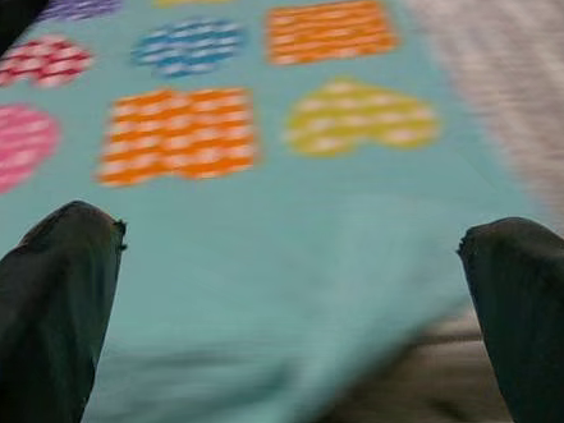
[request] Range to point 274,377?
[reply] The depth is 291 mm.
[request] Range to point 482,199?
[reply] The depth is 380 mm.
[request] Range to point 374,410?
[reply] The depth is 312 mm.
